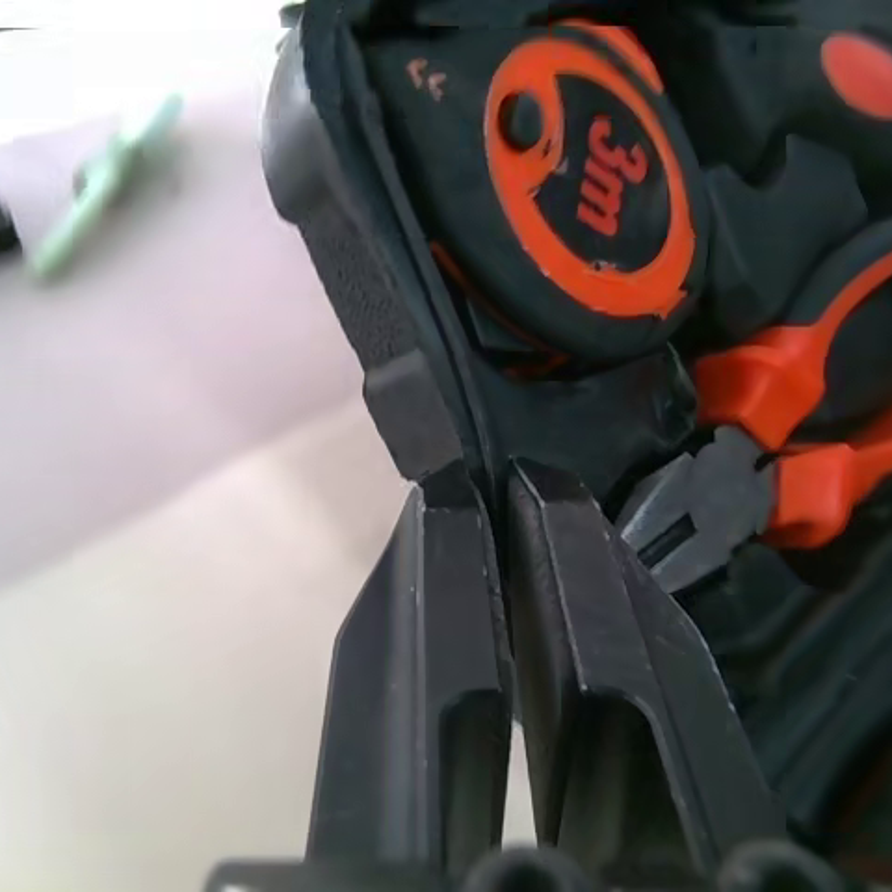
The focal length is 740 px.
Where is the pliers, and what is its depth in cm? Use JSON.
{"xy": [749, 484], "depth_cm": 13.1}
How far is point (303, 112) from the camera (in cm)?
9.5
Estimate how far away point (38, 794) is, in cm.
15.5
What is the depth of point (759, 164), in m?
0.150
